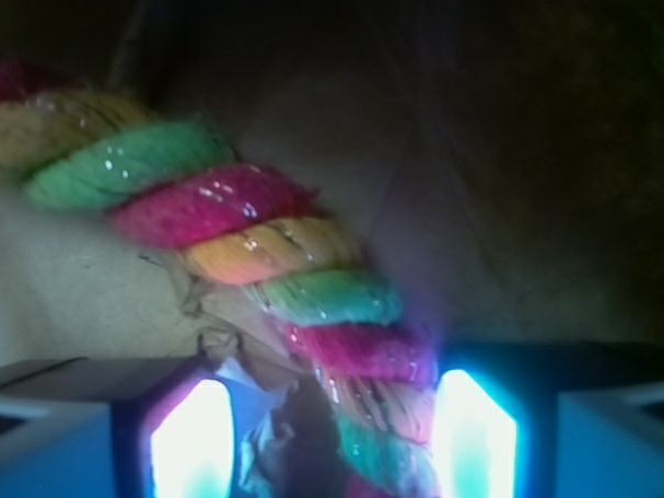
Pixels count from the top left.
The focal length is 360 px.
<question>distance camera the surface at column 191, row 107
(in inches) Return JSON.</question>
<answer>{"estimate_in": 2.7}</answer>
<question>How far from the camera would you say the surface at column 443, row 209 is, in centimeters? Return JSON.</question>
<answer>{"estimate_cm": 6.9}</answer>
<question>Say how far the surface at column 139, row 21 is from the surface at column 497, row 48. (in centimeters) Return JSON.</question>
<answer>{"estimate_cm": 7.3}</answer>
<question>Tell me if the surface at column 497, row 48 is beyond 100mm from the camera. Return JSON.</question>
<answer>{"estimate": false}</answer>
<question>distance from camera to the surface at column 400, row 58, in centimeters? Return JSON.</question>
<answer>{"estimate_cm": 7.0}</answer>
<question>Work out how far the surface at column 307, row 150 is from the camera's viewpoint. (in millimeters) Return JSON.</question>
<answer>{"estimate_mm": 68}</answer>
